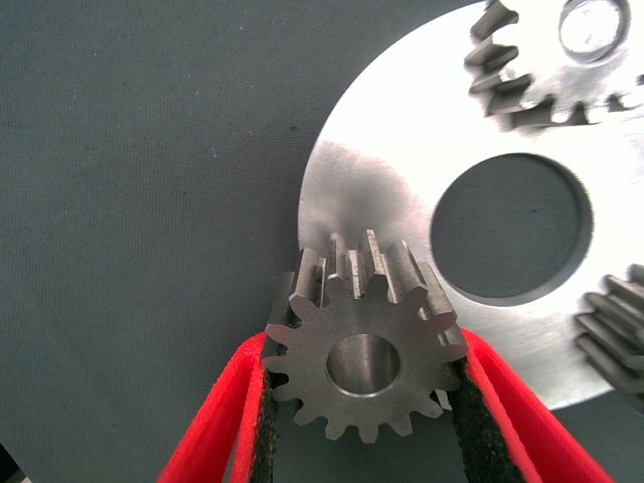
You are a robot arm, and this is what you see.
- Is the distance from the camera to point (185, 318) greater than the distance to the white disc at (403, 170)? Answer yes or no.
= Yes
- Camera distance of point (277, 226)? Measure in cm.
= 13.7
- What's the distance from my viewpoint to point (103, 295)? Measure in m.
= 0.152
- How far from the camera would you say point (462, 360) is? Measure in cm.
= 8.0
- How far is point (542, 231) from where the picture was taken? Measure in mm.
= 129
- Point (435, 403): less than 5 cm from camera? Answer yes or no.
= No
